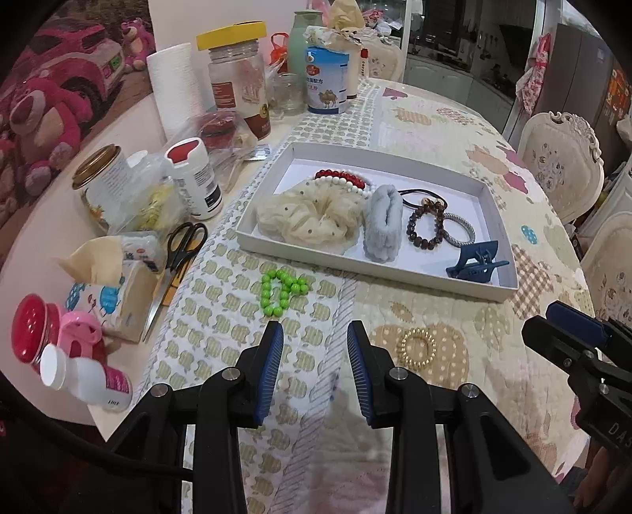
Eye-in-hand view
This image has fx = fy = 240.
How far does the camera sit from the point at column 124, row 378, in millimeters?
182 millimeters.
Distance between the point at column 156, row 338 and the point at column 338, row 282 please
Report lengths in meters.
0.214 meters.
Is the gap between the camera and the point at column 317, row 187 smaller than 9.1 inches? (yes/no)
No.
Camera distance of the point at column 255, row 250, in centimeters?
27.2 centimeters.
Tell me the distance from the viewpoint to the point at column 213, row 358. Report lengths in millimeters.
210 millimeters.
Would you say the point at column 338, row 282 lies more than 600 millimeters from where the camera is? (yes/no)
No.
